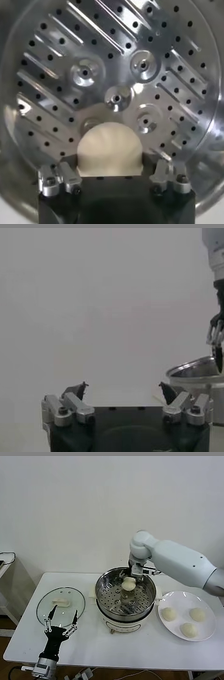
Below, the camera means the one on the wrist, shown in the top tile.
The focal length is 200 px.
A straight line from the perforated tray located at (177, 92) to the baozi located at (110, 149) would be 112 mm long.
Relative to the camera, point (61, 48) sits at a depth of 225 mm.
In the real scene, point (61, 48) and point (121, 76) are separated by 75 mm, point to point.
